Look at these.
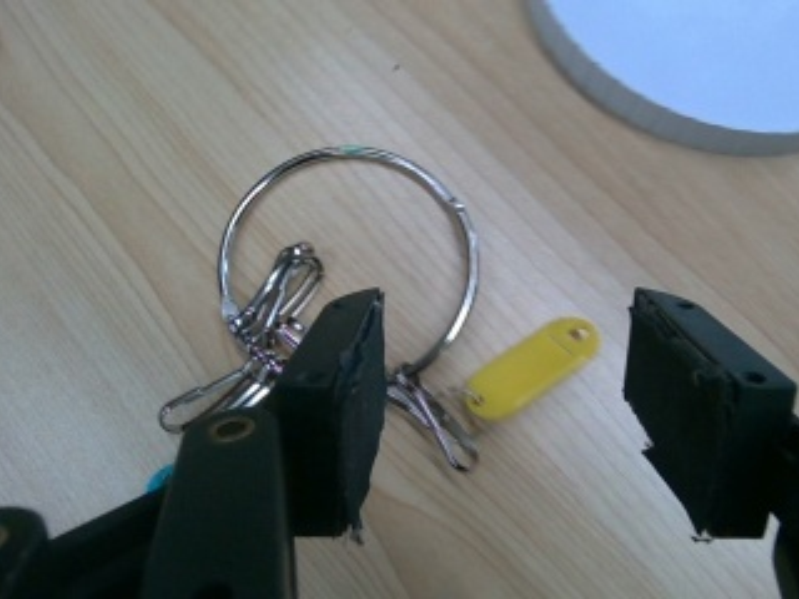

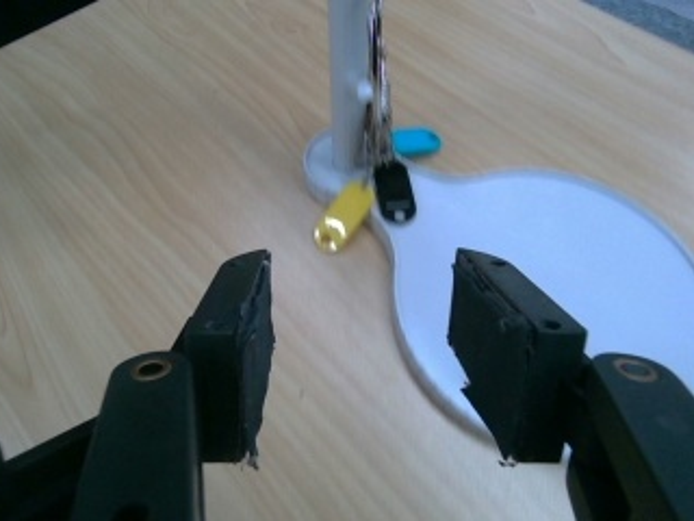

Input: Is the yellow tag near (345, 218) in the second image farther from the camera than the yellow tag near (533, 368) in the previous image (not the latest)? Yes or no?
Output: yes
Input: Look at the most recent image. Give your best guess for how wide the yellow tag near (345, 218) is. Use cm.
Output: 2.1 cm
